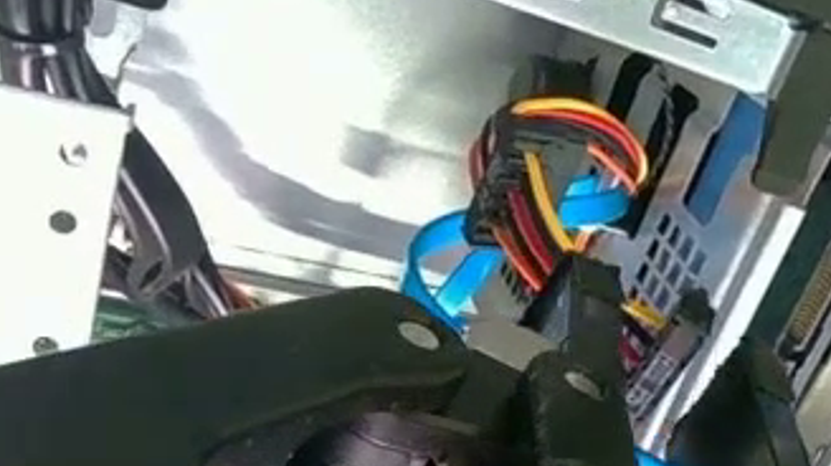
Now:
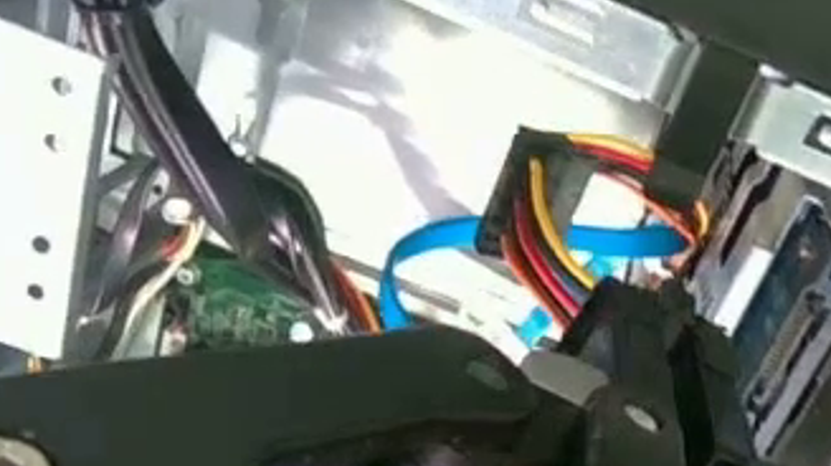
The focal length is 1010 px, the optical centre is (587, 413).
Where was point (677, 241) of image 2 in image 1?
[624, 193]
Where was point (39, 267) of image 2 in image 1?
hidden
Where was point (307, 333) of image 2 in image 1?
hidden
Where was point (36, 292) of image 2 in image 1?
hidden
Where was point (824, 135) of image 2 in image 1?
out of view
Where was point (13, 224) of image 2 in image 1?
[5, 329]
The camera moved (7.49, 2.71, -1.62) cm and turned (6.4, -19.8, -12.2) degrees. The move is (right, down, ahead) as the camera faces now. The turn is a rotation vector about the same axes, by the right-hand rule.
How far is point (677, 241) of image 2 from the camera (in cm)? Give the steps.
In image 1: (624, 193)
Lens distortion: small
Corrected for the turn = (624, 193) rotated by (-6.4, 19.8, 12.2) degrees = (1025, 348)
Disparity in x = 1025 - 677 = 348 px
Pixels from centre = 1025 - 587 = 438 px
Depth = (focal length * move right - pixels from centre * move ahead) / disparity = (1010 * 7.49 - 438 * (-1.62)) / 348 = (7564.9 - (-709.56)) / 348 = 8274.46 / 348 = 23.8 cm
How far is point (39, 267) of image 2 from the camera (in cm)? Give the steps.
In image 1: hidden, so can't triangulate
Depth: about 18.1 cm
